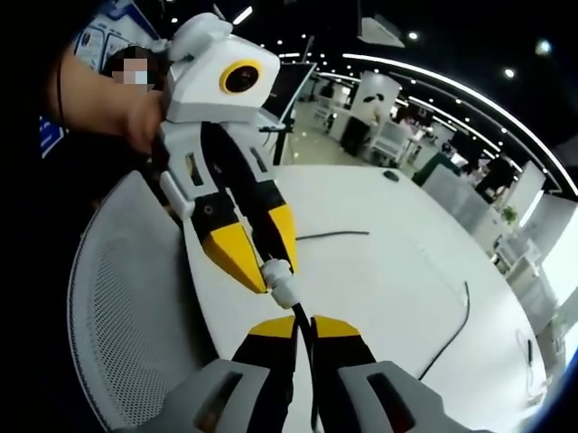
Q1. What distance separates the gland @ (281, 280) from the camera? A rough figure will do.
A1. Its depth is about 11 cm.

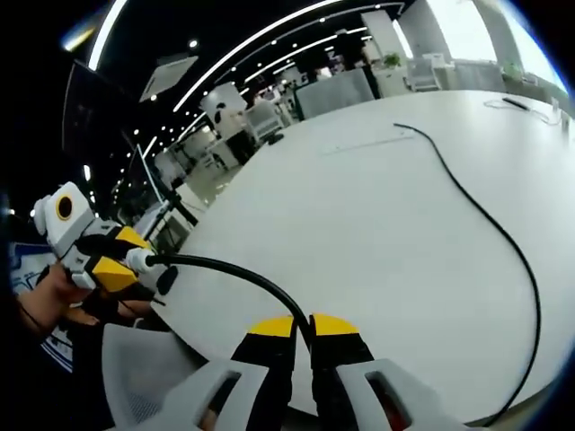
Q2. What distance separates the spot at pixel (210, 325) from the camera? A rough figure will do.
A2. Its depth is about 28 cm.

